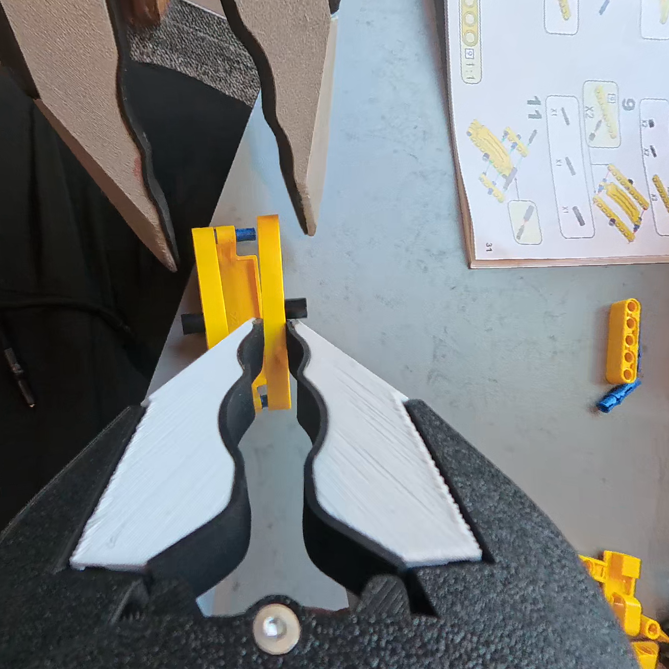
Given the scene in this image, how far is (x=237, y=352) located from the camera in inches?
4.39

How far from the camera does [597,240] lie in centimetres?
22.2

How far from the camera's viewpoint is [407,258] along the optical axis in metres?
0.192

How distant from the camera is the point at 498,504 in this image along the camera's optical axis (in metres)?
0.076

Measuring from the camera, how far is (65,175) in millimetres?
237

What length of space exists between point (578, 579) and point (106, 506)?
7.6cm

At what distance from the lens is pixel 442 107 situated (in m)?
0.212

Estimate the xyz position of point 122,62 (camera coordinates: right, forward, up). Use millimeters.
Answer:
(-58, 109, 72)

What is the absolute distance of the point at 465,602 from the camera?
5.9 cm

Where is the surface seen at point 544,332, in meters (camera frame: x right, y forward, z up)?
(0.093, 0.206, -0.001)

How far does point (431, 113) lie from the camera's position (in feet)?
0.688

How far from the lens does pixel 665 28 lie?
246mm

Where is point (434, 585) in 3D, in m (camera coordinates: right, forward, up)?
(0.014, 0.060, -0.038)
